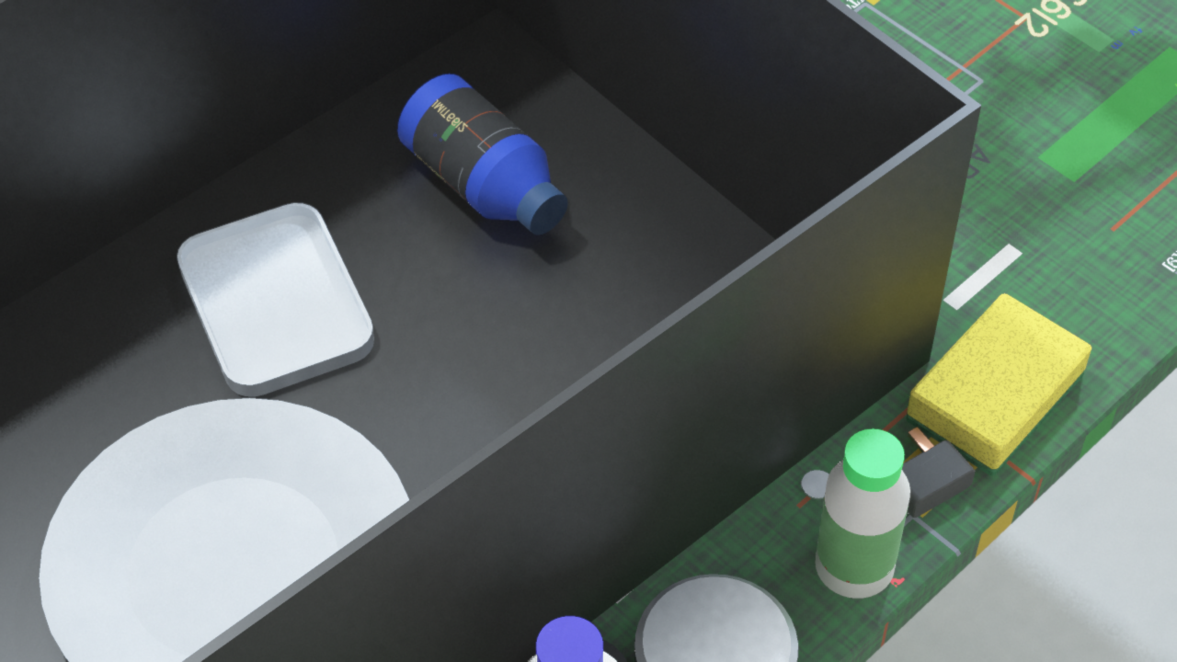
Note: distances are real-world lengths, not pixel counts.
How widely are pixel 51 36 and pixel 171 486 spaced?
258mm

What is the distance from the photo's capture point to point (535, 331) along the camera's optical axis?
4.130 ft

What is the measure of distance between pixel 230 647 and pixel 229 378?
1.157ft

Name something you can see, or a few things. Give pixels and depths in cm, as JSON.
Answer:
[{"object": "sponge", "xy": [998, 383], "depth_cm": 120.1}, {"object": "bottle", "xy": [481, 154], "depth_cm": 127.4}]

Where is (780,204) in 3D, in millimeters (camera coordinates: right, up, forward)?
(116, 76, 1272)

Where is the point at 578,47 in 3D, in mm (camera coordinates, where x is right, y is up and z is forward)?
(-6, 183, 1363)

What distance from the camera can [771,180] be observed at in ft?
4.148

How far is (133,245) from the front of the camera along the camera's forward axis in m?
1.301

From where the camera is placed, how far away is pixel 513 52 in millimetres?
1398

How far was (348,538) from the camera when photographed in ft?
3.824

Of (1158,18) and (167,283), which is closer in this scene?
(167,283)

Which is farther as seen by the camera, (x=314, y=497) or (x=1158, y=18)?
(x=1158, y=18)

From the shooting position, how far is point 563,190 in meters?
1.325

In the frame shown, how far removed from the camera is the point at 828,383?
1163 millimetres

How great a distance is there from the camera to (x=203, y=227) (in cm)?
131.0

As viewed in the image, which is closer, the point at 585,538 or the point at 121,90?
the point at 585,538

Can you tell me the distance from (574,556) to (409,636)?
0.110 m

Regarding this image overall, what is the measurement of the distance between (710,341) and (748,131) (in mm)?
261
